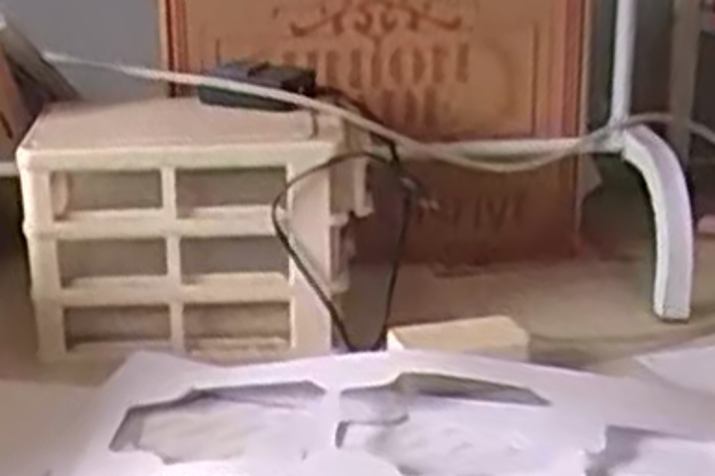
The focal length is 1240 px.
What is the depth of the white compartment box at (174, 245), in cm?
106.1
